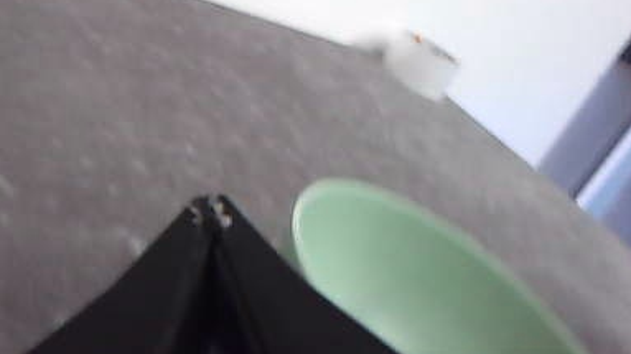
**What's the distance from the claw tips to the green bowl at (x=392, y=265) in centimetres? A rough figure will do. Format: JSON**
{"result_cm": 28}

